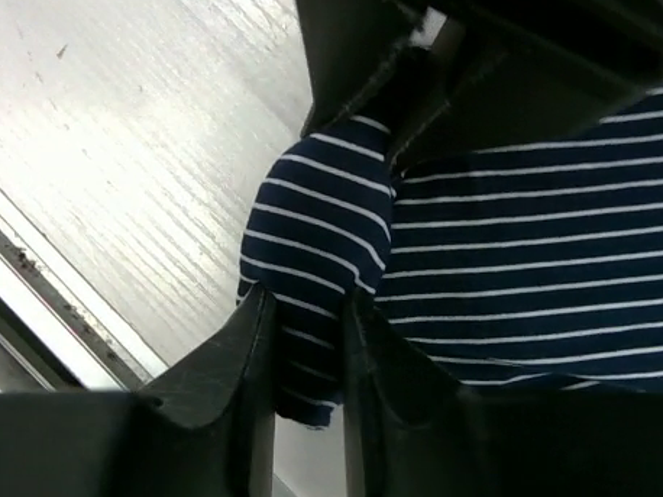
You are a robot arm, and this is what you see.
Which object, the underwear located at (576, 262) or the spot at (246, 305), has more distance to the camera?
=> underwear located at (576, 262)
What depth would a depth sensor at the camera report for the spot at (420, 187)? I need it in centimeters.
=> 16.3
What is the distance between the camera and the spot at (604, 231)? I need it in centimeters.
=> 16.4
What is the distance between the camera and the spot at (479, 239)? I need it in centimeters.
=> 16.5
So how far away from us is the spot at (424, 273) in this picture? I need it in centimeters.
=> 16.4
I'm trying to figure out if the spot at (90, 323) or the spot at (637, 38) is closer to the camera. Which?
=> spot at (637, 38)
How far is the spot at (420, 187) located from the underwear located at (576, 262)? I need it in centimeters.
=> 4.9
